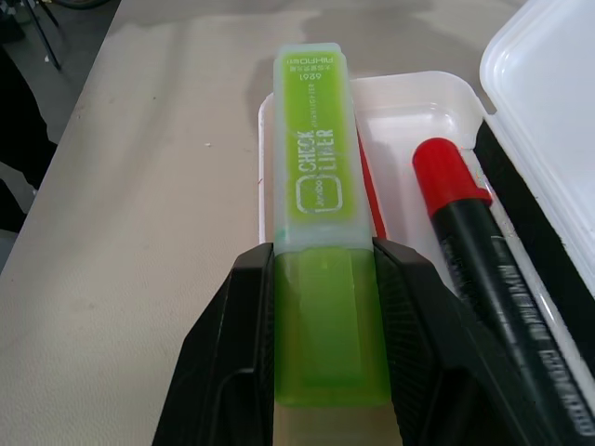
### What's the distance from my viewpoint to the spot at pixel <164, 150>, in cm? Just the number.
16.2

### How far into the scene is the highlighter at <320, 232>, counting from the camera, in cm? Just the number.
9.1

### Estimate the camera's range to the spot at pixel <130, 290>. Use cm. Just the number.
12.4

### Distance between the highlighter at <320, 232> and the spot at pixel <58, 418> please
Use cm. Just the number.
9.1

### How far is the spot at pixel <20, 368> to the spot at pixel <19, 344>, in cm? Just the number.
0.9

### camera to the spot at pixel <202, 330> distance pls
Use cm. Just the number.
6.5

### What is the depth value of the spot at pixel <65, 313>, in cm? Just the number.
12.1

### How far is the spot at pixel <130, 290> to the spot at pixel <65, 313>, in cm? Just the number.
2.2

